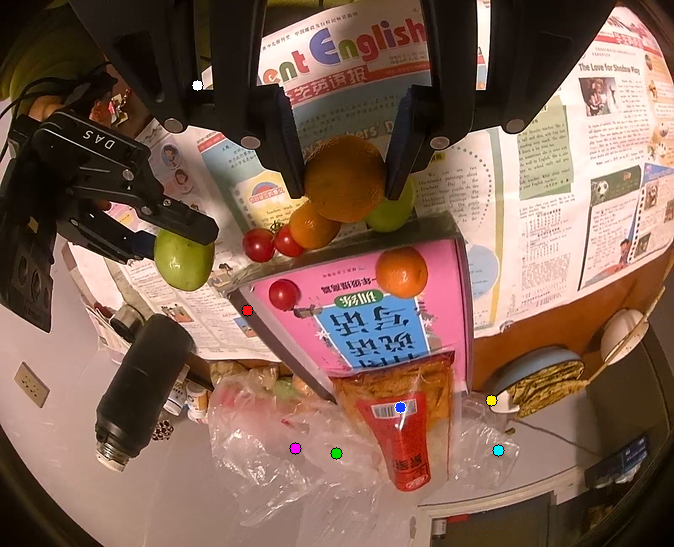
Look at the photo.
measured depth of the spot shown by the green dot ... 29.4 cm
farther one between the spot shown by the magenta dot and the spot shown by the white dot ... the spot shown by the magenta dot
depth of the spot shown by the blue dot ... 28.7 cm
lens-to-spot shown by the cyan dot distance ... 29.0 cm
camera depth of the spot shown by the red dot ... 26.8 cm
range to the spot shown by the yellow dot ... 32.1 cm
